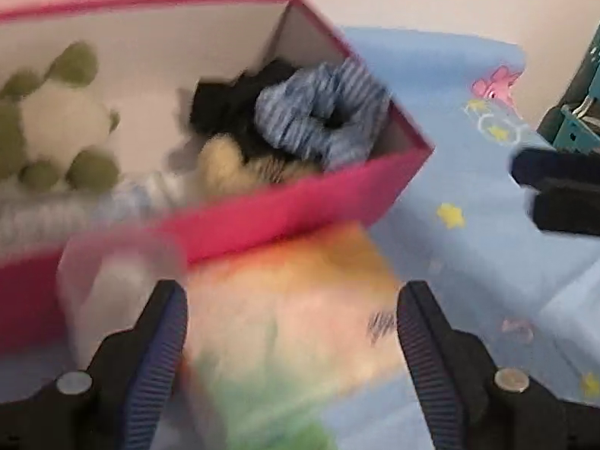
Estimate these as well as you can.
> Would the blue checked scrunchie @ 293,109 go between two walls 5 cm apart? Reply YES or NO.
NO
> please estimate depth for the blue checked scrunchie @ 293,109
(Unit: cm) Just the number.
29.7
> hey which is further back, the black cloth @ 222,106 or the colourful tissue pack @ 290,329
black cloth
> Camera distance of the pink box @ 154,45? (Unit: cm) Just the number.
32.0
